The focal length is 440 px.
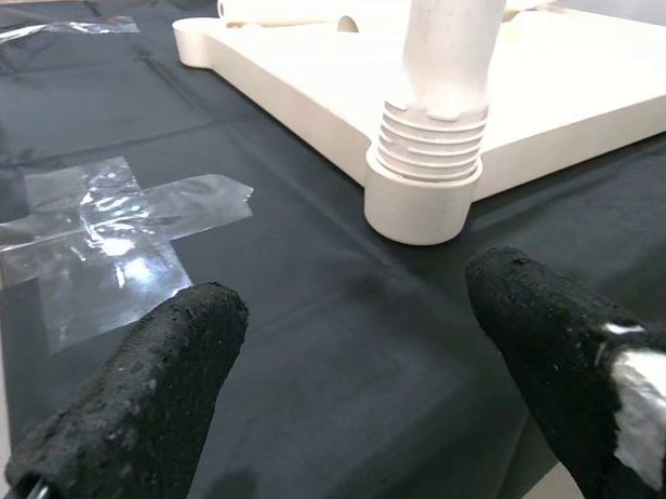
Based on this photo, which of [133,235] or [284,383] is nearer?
[284,383]

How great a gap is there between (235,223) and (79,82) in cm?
27.4

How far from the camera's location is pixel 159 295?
201 millimetres

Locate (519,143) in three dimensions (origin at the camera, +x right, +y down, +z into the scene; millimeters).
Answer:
(109, -62, 249)

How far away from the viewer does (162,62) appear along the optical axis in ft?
1.470

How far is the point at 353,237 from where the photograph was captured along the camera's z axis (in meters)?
0.237

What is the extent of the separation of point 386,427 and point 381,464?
0.51 inches

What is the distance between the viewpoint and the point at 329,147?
28.8 centimetres

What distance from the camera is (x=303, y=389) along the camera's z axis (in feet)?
0.545

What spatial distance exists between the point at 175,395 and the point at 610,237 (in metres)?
0.256

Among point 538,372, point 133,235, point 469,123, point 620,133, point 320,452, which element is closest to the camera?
point 538,372

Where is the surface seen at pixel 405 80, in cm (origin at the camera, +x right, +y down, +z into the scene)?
(3.1, -7.3, 18.4)

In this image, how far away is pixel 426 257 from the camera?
0.226 meters

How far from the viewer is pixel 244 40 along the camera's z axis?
0.399 m

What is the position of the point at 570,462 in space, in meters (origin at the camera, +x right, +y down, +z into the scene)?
(0.037, 0.034, 0.066)

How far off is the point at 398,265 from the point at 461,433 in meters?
0.087

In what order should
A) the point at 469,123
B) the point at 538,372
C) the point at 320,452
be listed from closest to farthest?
the point at 538,372
the point at 320,452
the point at 469,123

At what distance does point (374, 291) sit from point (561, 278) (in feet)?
0.431

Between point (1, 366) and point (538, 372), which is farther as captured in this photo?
point (1, 366)

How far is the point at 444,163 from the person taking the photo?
0.198m

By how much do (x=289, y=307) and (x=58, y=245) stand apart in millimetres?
129

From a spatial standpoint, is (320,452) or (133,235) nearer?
(320,452)

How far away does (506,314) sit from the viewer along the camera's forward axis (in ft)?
0.266
